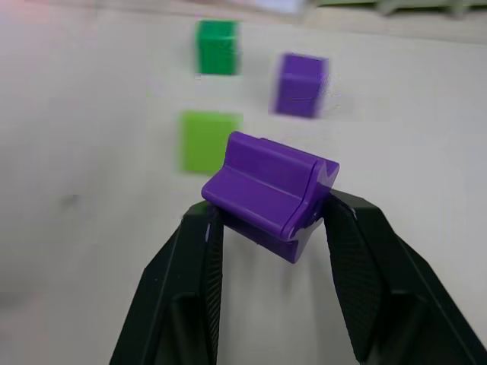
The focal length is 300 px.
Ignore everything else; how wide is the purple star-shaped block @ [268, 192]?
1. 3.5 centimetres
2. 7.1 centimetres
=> 1
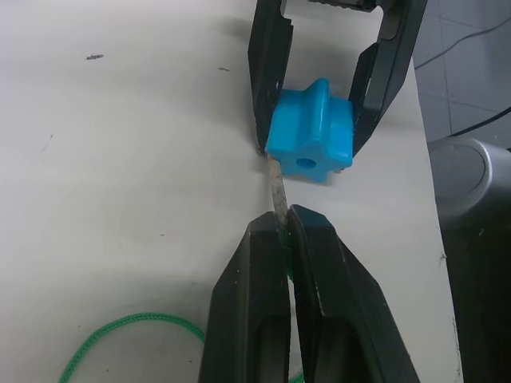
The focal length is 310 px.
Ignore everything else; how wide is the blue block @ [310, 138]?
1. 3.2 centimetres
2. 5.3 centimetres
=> 1
